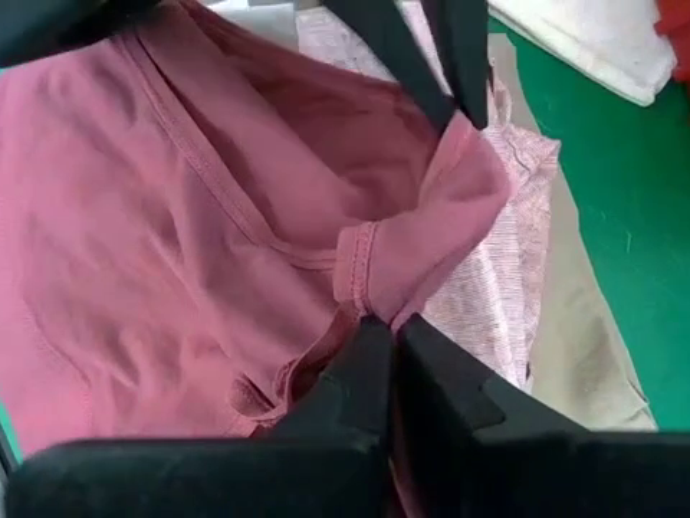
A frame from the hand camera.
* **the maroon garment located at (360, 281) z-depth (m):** 0.11
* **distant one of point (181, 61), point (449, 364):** point (181, 61)
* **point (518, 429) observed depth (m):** 0.06
